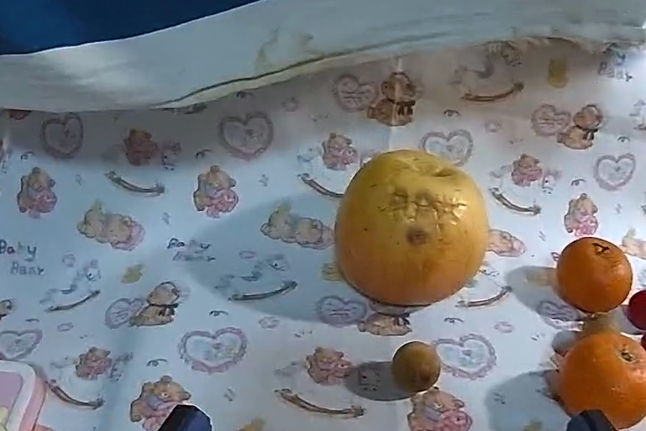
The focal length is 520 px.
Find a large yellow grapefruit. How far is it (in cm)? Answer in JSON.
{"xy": [412, 225], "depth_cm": 25.6}
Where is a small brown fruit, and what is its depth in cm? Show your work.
Pixel: (417, 365)
Endpoints: (416, 341), (416, 392)
Span in the image = 392 − 341 = 51 px
Actual span ≈ 2.5 cm
Depth = focal length × actual span / span in the image = 520 × 2.5 / 51 = 25.5 cm
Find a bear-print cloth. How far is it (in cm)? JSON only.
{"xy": [156, 260], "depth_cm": 31.4}
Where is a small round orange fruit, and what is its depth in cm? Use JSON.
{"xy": [595, 275], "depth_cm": 29.1}
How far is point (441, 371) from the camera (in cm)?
26.2
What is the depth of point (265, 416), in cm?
22.9
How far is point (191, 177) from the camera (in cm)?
32.2
